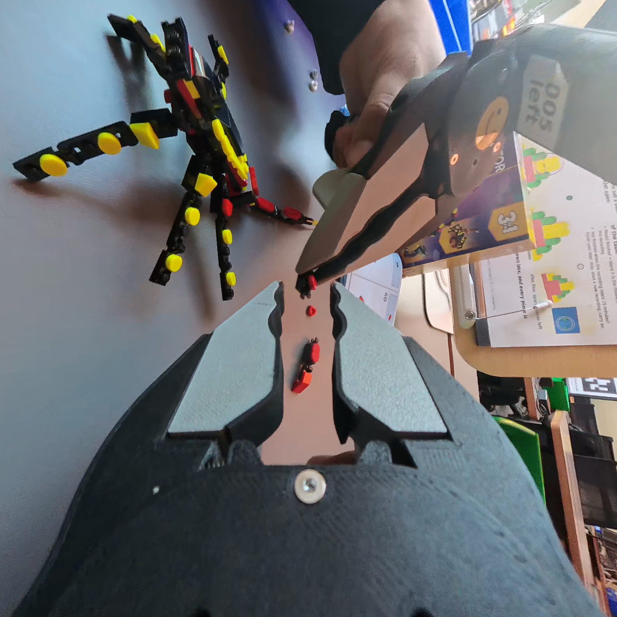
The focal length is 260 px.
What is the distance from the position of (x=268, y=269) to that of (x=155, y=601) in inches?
6.89

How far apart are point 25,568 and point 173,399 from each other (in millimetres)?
104

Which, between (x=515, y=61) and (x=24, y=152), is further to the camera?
(x=515, y=61)

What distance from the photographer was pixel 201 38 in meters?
0.18

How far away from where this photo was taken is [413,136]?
0.14 meters

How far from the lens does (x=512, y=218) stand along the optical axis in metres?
0.25

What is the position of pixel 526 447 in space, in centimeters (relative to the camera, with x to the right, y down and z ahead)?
(33.9, 21.6, 40.3)

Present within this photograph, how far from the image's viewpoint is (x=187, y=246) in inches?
6.11

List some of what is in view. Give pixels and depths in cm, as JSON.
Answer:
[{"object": "main model", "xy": [197, 140], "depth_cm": 12.5}]

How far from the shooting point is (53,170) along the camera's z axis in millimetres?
107

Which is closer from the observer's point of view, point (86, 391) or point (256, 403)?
point (256, 403)

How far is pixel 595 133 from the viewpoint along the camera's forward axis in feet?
0.40

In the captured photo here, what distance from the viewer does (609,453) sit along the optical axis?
2060 mm

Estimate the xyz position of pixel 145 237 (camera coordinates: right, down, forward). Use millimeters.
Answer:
(-88, -38, 140)

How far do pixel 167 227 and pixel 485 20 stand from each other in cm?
601.7

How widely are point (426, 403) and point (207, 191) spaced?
13.1cm

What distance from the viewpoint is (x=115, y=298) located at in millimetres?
127
